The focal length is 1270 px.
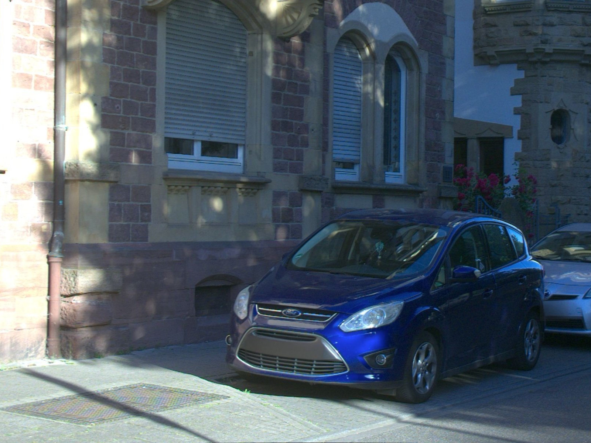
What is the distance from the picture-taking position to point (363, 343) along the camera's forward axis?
10.2 metres

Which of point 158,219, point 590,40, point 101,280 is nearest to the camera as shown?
point 101,280

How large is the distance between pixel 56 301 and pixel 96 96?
6.59 feet

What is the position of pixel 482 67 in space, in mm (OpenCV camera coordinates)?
(3690, -3029, 24909)

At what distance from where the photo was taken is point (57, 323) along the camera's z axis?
12.1 m

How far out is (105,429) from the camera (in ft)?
30.3

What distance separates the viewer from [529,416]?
10.7m

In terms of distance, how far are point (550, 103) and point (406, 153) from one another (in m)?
6.36

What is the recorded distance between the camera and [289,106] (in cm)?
1506

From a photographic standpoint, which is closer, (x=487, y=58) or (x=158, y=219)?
(x=158, y=219)

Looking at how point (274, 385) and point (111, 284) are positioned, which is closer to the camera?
point (274, 385)

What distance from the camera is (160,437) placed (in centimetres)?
901

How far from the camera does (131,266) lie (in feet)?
41.6

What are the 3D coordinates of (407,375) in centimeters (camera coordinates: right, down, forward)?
(92, 125, 1031)

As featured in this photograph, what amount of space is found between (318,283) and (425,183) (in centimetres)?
787

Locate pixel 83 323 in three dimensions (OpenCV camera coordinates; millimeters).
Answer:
(-2016, 960, 12035)

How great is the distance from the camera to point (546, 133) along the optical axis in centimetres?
2418

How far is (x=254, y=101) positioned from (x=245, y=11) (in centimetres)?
105

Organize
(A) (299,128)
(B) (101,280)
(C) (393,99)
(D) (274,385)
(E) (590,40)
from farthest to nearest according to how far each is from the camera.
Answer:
(E) (590,40) → (C) (393,99) → (A) (299,128) → (B) (101,280) → (D) (274,385)

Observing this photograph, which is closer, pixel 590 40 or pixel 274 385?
pixel 274 385

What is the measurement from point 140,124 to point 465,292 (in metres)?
3.86

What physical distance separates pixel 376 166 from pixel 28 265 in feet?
22.4

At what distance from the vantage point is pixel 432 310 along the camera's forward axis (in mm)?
10683
